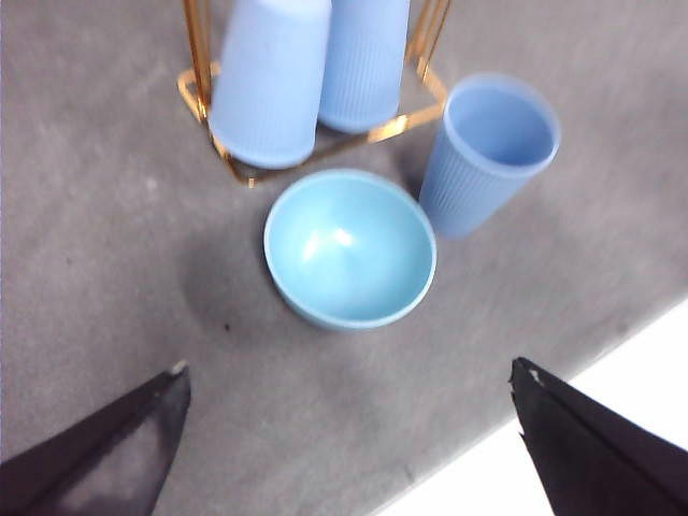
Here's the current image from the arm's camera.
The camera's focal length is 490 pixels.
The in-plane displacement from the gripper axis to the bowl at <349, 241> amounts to 0.3cm to the left and 5.1cm down.
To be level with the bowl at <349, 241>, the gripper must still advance 26.0cm.
